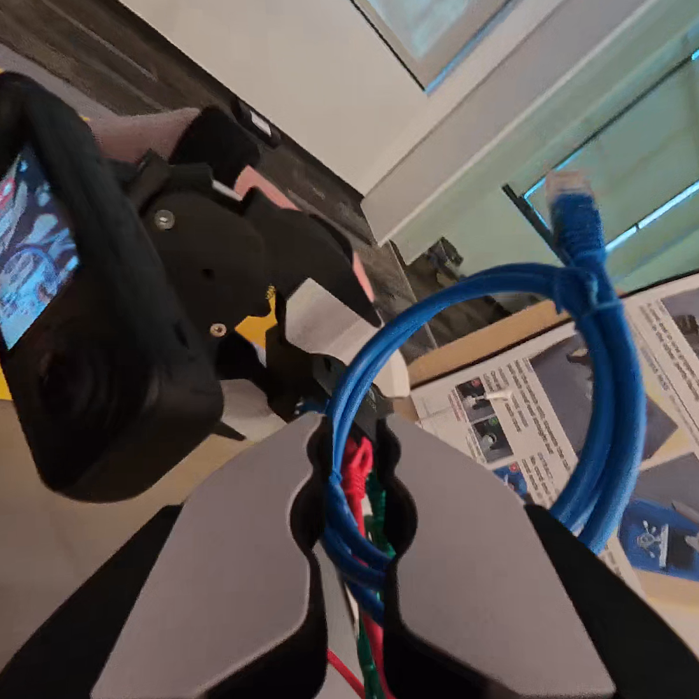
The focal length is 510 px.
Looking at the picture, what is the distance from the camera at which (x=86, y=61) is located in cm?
221.1

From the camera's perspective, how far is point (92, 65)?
7.337ft

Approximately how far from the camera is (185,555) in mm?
80

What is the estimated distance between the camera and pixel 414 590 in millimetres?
72

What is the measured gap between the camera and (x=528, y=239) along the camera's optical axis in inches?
189.95

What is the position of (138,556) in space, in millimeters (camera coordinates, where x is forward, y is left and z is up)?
(80, 35, -35)

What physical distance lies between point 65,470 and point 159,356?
3.4cm

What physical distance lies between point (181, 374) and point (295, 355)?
0.377 feet

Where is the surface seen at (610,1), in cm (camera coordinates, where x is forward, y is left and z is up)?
(305.7, -137.0, 174.1)

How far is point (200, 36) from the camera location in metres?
2.84

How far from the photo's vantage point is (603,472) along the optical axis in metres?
0.11

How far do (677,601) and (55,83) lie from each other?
0.76 meters

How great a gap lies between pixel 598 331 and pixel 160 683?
110 mm

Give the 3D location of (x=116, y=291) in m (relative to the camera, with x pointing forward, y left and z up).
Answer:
(0.116, 0.050, 0.010)

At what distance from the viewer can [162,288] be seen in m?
0.13

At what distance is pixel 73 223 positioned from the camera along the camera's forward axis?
12.7 centimetres
